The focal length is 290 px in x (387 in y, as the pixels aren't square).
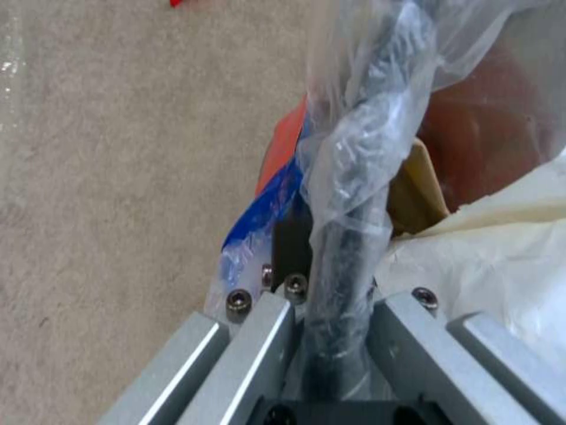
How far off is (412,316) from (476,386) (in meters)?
0.021

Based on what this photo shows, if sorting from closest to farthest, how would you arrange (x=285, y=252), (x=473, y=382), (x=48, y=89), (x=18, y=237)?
(x=473, y=382)
(x=285, y=252)
(x=18, y=237)
(x=48, y=89)

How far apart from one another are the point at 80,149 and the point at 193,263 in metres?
0.241

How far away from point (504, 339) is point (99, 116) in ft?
1.885

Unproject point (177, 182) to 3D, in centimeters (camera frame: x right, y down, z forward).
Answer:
(-17.2, -3.6, 47.4)

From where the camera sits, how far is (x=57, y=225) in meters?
0.445

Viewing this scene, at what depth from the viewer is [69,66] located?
0.502 m

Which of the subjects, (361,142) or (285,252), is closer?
(361,142)

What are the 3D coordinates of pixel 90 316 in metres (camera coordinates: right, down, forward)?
(-0.284, 0.116, 0.423)

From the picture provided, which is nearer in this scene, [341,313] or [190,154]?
[341,313]

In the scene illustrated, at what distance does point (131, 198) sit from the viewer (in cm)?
46.3

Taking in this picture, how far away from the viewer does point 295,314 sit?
0.308ft

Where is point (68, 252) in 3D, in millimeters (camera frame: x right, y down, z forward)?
(-328, 47, 438)

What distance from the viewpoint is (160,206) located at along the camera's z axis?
463 millimetres

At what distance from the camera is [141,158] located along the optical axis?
0.479 metres

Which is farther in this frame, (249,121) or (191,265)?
(249,121)

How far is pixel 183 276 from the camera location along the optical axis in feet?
1.456

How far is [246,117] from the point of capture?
20.23 inches

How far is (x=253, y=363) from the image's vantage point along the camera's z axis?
0.072 meters

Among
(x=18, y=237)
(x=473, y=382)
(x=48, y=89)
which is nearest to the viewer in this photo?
(x=473, y=382)

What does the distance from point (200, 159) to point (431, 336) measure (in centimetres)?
45.8

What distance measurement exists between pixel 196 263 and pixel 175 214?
6.9 centimetres

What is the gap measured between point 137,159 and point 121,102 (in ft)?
0.290
